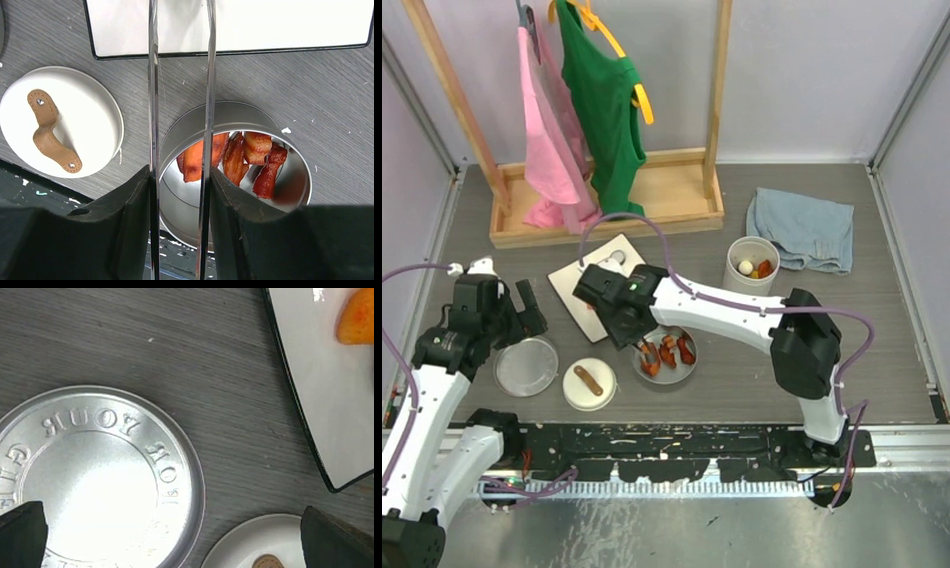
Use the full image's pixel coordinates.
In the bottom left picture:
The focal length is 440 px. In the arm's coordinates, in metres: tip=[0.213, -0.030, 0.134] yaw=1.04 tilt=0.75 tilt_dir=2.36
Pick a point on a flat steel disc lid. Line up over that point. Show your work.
Flat steel disc lid: at (84, 495)
Spot straight below the gripper: (130, 460)
Gap right in the image ≈ -0.028 m
Gap up in the image ≈ -0.021 m
Image right, in the arm's axes = (cos(yaw), sin(yaw)) = (cos(1.04), sin(1.04)) = (0.506, 0.862)
Image up, in the arm's axes = (-sin(yaw), cos(yaw)) = (-0.862, 0.506)
Move = gap right × image right + gap up × image up = -0.028 × (0.506, 0.862) + (-0.021) × (-0.862, 0.506) = (0.004, -0.035) m
New position = tip + move = (0.213, -0.030) + (0.004, -0.035) = (0.217, -0.065) m
Distance to move = √(0.004² + (-0.035)²) = 0.035 m
Lined up before moving (within 0.02 m)? 0.035 ≥ 0.02, so no
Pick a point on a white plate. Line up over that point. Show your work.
White plate: at (345, 418)
Spot straight below the gripper: (130, 460)
Gap right in the image ≈ 0.133 m
Gap up in the image ≈ 0.026 m
Image right, in the arm's axes = (cos(yaw), sin(yaw)) = (cos(1.04), sin(1.04)) = (0.506, 0.862)
Image up, in the arm's axes = (-sin(yaw), cos(yaw)) = (-0.862, 0.506)
Move = gap right × image right + gap up × image up = 0.133 × (0.506, 0.862) + 0.026 × (-0.862, 0.506) = (0.045, 0.128) m
New position = tip + move = (0.213, -0.030) + (0.045, 0.128) = (0.258, 0.098) m
Distance to move = √(0.045² + 0.128²) = 0.136 m
Lined up before moving (within 0.02 m)? 0.136 ≥ 0.02, so no
